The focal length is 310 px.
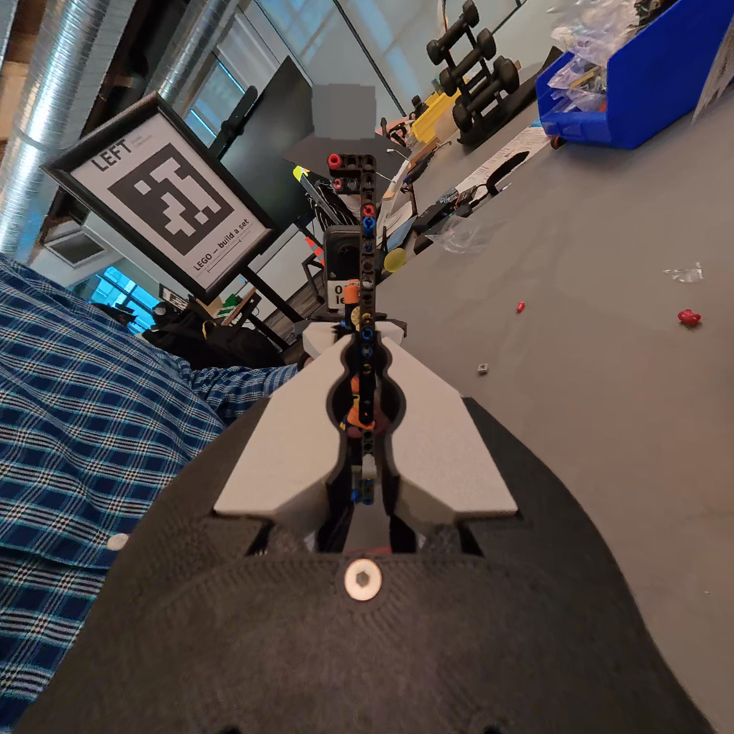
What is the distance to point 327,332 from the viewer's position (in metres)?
0.217

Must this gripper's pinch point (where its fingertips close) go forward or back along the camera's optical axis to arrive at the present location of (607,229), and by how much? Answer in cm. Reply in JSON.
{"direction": "forward", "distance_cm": 14.9}

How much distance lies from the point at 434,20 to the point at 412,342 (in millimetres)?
5094

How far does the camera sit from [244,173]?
3362 millimetres

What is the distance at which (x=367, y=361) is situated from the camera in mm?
132

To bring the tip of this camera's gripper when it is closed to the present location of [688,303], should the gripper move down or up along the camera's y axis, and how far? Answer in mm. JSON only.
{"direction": "up", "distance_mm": 27}

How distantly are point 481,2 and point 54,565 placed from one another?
550.9cm

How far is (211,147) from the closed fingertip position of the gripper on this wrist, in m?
4.155

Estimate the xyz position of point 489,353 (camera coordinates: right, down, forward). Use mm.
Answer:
(119, -13, 300)

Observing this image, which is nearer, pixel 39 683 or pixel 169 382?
pixel 39 683

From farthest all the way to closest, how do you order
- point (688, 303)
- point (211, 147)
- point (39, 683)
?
point (211, 147) → point (688, 303) → point (39, 683)

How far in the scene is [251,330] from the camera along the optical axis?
170.4 cm

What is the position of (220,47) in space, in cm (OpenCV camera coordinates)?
(-173.8, -378.6, 365.0)

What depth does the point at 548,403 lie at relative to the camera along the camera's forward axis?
0.736ft

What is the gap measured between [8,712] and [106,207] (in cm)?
66.9

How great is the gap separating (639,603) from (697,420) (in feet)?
0.317

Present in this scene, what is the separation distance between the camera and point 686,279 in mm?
215

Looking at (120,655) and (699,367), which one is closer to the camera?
(120,655)

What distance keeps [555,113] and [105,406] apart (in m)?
0.684

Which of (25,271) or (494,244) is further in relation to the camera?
(494,244)

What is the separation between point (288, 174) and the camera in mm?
3314

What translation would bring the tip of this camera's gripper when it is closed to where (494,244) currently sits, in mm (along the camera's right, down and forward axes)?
(181, -161, 287)

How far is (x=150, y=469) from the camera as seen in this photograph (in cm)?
23.5

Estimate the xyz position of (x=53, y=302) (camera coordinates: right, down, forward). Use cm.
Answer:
(-28.7, -5.9, 28.2)

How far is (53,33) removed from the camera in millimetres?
2266

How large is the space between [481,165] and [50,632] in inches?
40.02

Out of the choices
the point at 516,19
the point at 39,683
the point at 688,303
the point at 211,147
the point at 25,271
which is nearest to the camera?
the point at 39,683
